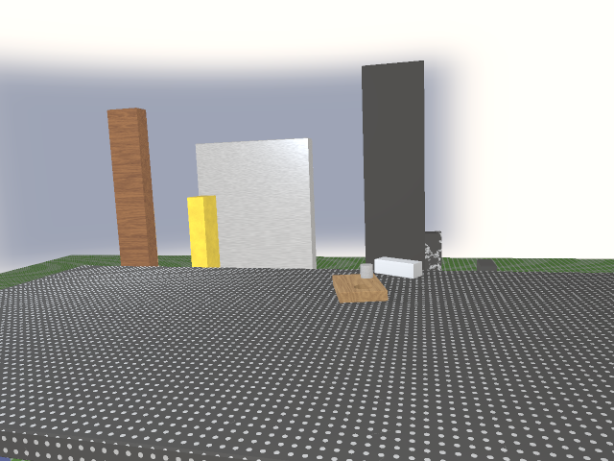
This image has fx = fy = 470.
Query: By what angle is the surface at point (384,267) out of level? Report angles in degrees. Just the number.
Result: 90
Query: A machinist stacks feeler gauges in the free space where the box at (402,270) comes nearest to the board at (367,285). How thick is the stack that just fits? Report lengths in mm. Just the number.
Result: 67
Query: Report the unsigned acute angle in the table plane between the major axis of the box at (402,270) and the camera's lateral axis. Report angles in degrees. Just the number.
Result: 44
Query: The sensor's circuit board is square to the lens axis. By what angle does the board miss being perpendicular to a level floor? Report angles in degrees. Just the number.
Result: 7
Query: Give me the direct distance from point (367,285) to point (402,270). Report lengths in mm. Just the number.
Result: 149
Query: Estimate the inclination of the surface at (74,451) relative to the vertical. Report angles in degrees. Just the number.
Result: 0
